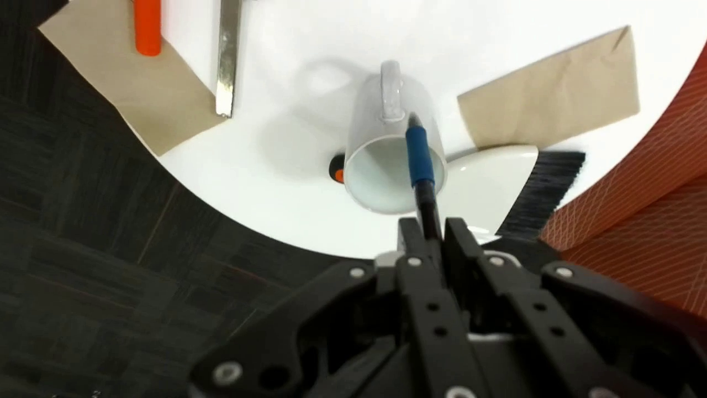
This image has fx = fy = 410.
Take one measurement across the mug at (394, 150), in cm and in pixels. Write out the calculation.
Physical size ≈ 13.6 cm
Edges: (394, 61), (394, 213)
Size in the image = 213 - 61 = 152 px
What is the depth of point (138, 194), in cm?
155.1
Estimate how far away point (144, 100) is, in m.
0.441
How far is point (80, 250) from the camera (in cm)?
180.7
